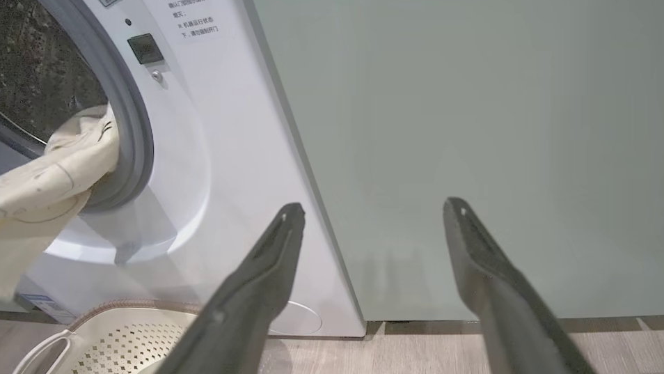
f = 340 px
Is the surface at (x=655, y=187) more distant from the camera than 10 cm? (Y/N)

Y.

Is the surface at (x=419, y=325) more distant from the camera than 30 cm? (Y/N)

Y.

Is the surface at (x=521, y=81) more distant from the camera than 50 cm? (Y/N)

N.

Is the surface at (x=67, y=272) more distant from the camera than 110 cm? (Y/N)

N.

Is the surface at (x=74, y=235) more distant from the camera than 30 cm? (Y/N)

Y.

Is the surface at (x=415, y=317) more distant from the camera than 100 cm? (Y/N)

N.

